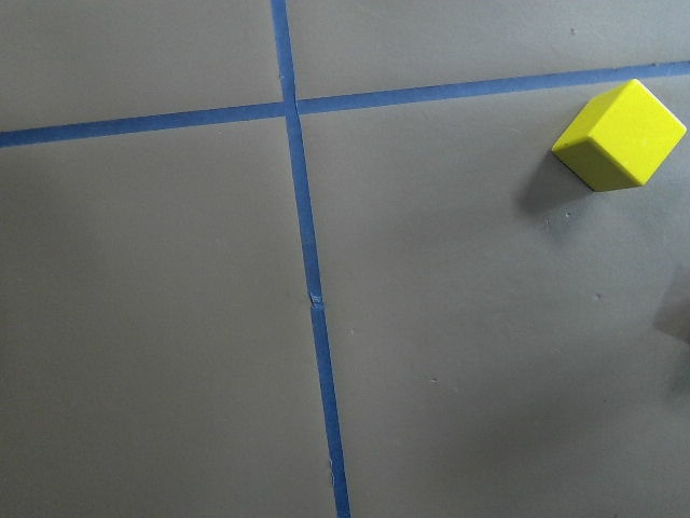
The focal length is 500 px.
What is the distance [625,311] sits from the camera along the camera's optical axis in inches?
14.62

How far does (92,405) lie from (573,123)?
15.23 inches

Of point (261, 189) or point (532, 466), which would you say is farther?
point (532, 466)

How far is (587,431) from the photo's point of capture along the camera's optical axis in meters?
0.38

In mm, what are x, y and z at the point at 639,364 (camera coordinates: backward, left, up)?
(-375, -221, -77)

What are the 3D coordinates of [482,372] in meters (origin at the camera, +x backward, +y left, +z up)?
(-0.365, -0.100, -0.081)

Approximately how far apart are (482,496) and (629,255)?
0.21 meters

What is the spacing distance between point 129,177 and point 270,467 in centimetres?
22.3

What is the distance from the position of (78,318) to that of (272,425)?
0.496ft

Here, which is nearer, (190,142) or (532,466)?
(190,142)

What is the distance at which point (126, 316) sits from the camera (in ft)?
1.12

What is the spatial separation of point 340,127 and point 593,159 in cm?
16.8

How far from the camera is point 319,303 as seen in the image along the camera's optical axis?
0.35 metres

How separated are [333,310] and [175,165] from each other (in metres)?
0.15

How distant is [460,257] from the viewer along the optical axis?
0.36 m

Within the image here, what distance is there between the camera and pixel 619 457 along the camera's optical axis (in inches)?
14.90

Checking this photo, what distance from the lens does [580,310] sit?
0.37 meters

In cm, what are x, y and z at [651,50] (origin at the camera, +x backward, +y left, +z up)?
(-36.0, -22.1, 15.3)

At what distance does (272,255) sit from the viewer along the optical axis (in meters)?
0.35

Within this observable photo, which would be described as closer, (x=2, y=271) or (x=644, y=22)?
(x=2, y=271)

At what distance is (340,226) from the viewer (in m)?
0.35
